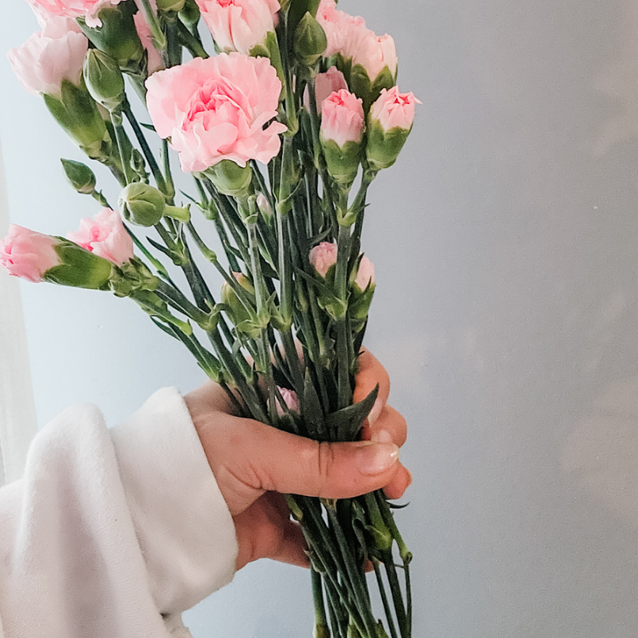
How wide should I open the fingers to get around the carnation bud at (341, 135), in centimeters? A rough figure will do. 2 cm.
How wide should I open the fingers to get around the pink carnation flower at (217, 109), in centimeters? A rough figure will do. 5 cm.
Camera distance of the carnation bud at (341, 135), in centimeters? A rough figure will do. 51 cm.
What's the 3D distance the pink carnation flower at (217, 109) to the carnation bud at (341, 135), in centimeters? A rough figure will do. 8 cm.
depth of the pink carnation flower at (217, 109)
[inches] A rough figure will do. 18 in.
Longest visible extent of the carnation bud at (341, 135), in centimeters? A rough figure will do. 5 cm.
